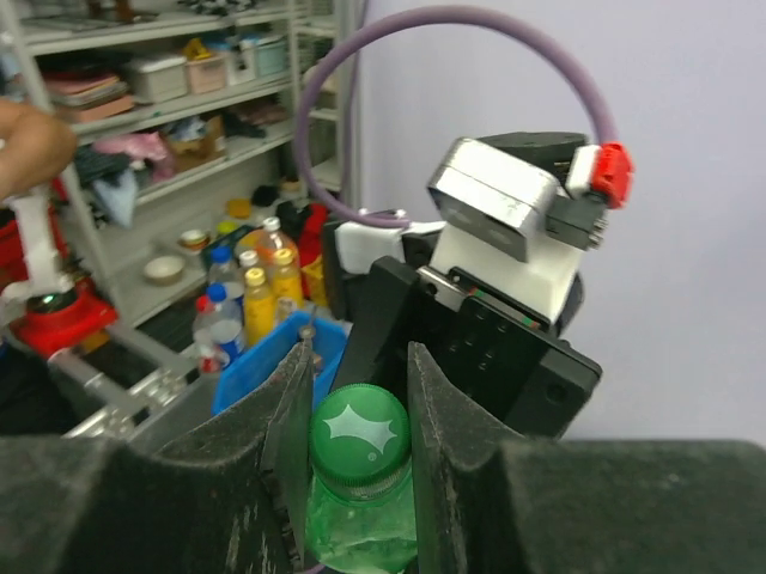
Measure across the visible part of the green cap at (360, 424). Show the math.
Actual size: about 2.6 cm
Endpoints: (360, 384), (360, 487)
Apparent size = 487 - 384 = 103 px
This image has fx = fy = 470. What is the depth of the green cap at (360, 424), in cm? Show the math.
Distance from the camera = focal length * actual size / apparent size = 470 * 2.6 / 103 = 11.9 cm
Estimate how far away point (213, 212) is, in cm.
260.6
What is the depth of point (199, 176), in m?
2.115
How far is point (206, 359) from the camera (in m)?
0.864
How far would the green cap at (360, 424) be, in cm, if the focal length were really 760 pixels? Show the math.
Distance from the camera = focal length * actual size / apparent size = 760 * 2.6 / 103 = 19.2 cm
